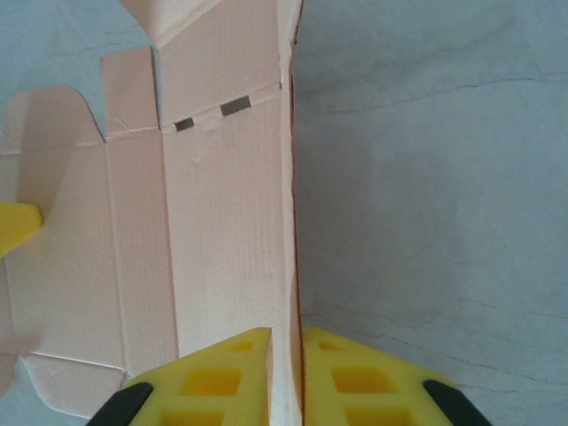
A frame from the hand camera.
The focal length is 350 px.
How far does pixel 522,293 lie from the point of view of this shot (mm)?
Approx. 139 millimetres.
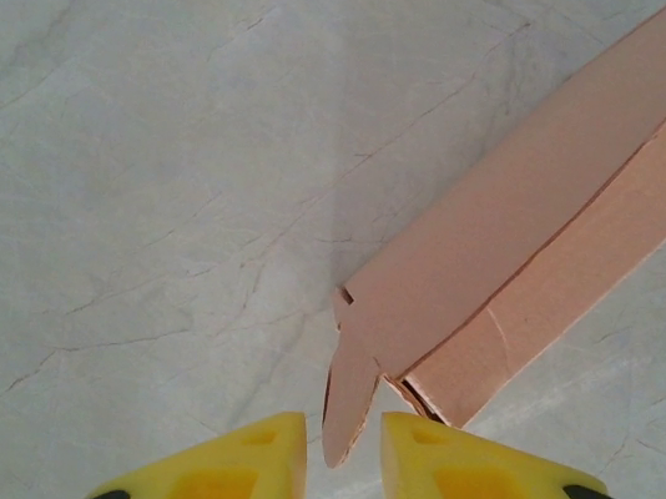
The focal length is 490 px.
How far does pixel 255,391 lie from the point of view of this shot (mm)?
Approx. 222 millimetres.
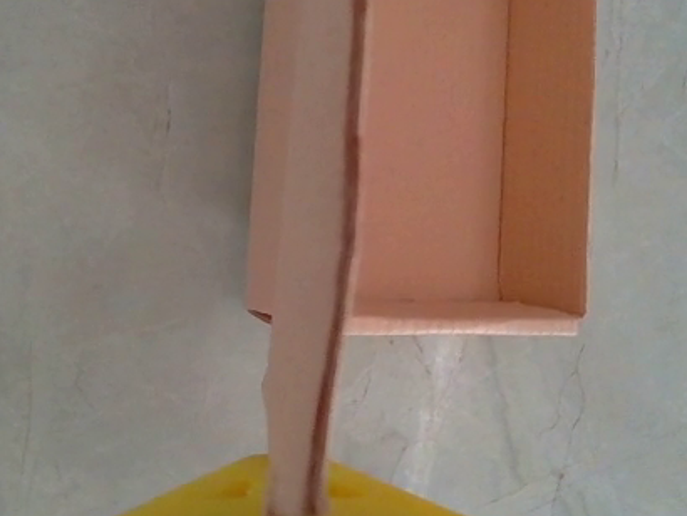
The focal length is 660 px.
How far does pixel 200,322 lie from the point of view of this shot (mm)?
Approx. 219 millimetres.
